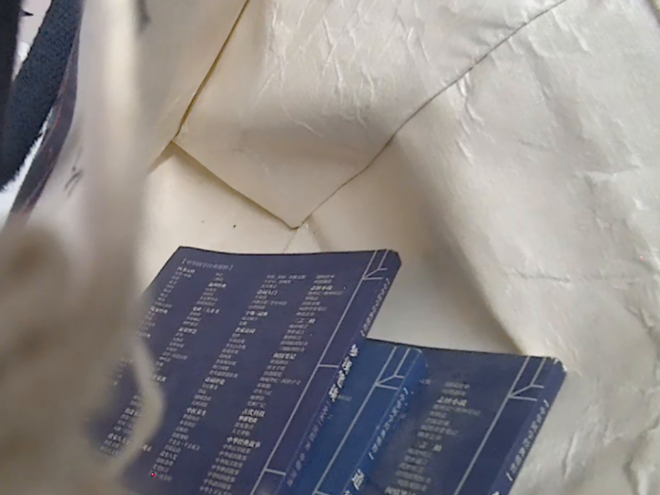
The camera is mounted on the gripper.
how far between the surface at (626,488) and the surface at (619,463)
Answer in a sentence. -> The actual distance between the surface at (626,488) and the surface at (619,463) is close to 0.8cm.
Which is the closer of the two, the surface at (417,97) or the surface at (619,463)? Answer in a sentence. -> Weighing the surface at (417,97) against the surface at (619,463) for camera distance, the nearer is the surface at (619,463).
need distance the surface at (417,97) to the surface at (518,425)
Answer in a sentence. -> The distance from the surface at (417,97) to the surface at (518,425) is 11.6cm.
